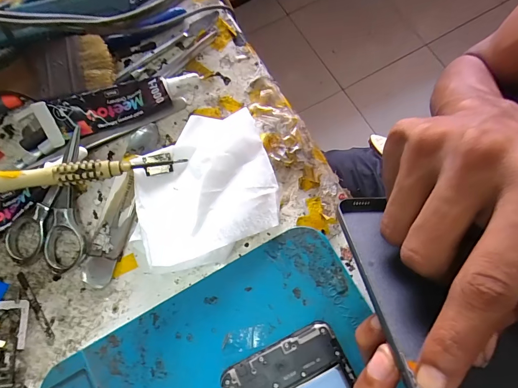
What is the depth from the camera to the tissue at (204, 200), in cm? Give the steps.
Edges: (193, 114), (192, 267)
Real size across the view ≈ 10.1 cm
Size in pixels = sqrt((193 - 192)^2 + (267 - 114)^2) = 153 px
Focal length ≈ 320 px
Distance = focal length * real size / size in pixels = 320 * 10.1 / 153 = 21.1 cm
